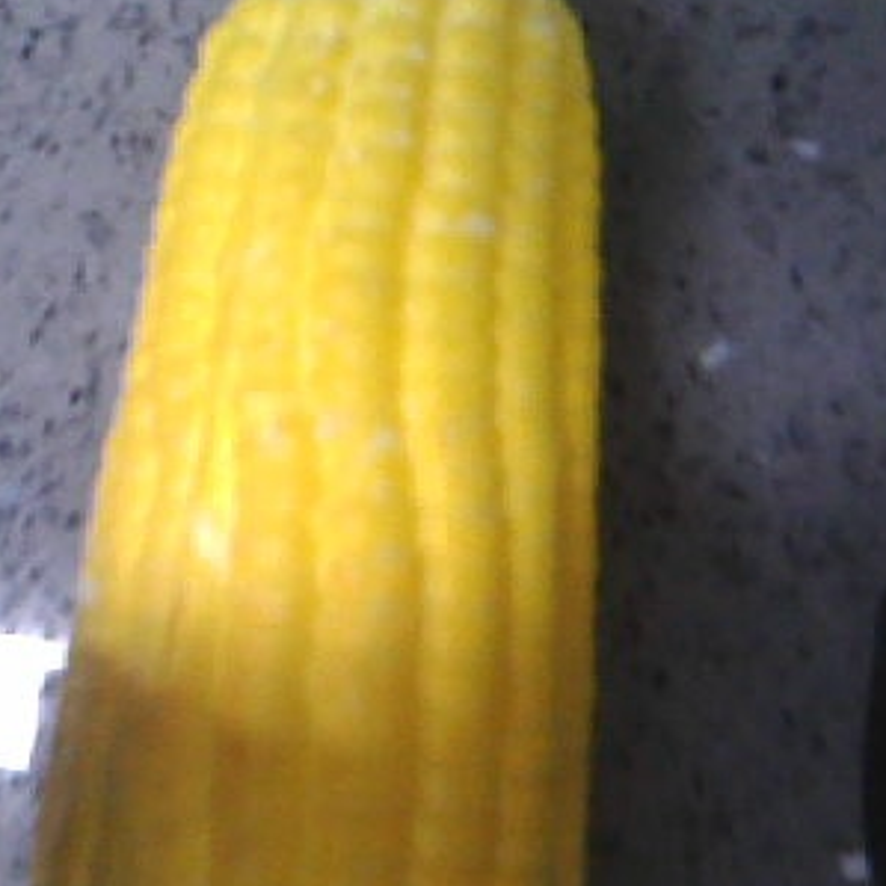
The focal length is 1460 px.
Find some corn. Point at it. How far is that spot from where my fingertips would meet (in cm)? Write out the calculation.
Where the fingertips would meet: pixel (428, 757), depth ~ 11.7 cm
Corn: pixel (312, 878), depth ~ 11.6 cm
Ahead = object depth - fingertip depth = 11.6 - 11.7 = -0.1 cm
Right of the fingertips ~ -0.9 cm
Down from the fingertips ~ 0.9 cm
Total distance = sqrt(ahead**2 + right**2 + down**2) = sqrt((-0.1)**2 + (-0.9)**2 + 0.9**2) = 1.3 cm
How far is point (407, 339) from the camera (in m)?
0.125
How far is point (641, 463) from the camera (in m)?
0.163
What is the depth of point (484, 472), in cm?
12.5
